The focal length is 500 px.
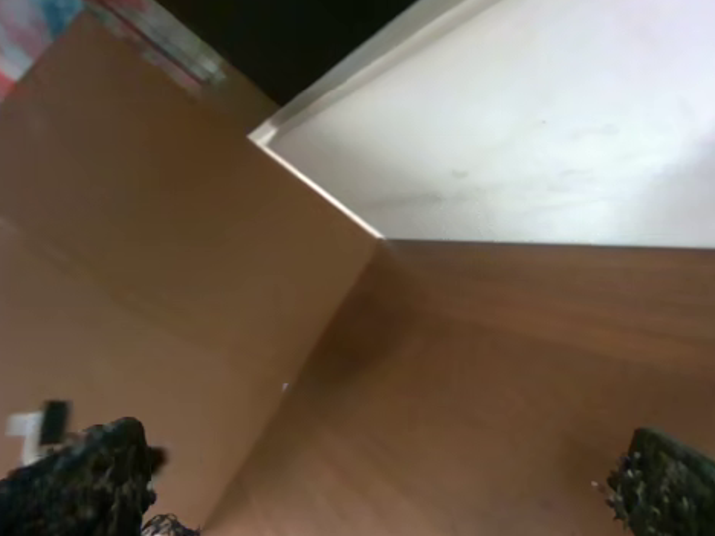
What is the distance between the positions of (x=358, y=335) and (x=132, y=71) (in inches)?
27.56

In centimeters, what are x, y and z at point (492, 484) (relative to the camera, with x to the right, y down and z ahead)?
(16.2, 25.9, 58.1)

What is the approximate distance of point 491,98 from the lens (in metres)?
0.524

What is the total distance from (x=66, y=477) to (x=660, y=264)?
64.2 centimetres

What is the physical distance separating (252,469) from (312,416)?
202 mm

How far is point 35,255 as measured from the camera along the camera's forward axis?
95.4 centimetres

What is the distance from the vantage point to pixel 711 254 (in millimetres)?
525

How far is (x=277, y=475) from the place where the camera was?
987mm

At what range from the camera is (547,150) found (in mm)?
548

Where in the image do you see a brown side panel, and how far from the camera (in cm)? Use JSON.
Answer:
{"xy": [92, 268], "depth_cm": 99.3}

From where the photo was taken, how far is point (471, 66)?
1.631ft

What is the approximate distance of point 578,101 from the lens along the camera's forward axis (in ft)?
1.491

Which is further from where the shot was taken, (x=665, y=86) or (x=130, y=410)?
(x=130, y=410)

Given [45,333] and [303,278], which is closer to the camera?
[45,333]

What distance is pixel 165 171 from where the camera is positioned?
104.1 centimetres

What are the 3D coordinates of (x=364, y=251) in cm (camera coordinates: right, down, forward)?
(2.0, -4.2, 124.1)

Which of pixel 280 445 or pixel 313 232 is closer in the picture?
pixel 280 445

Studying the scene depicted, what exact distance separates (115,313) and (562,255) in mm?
844
